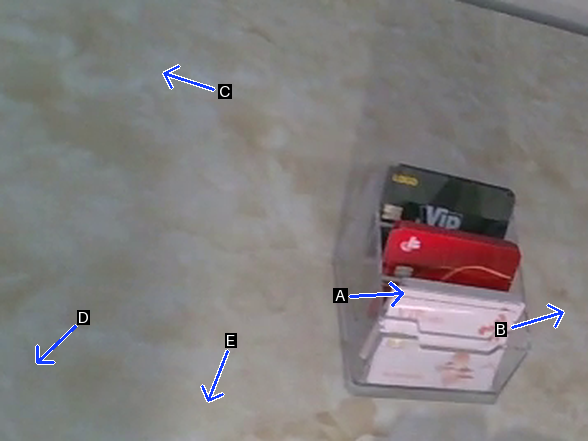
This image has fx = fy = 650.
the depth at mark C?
46.1 centimeters
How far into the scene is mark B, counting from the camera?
46.6 centimeters
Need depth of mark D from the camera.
32.0 centimeters
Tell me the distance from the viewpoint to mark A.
35.2 centimeters
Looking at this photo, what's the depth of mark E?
33.6 centimeters
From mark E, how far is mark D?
8.4 centimeters
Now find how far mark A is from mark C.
23.0 centimeters
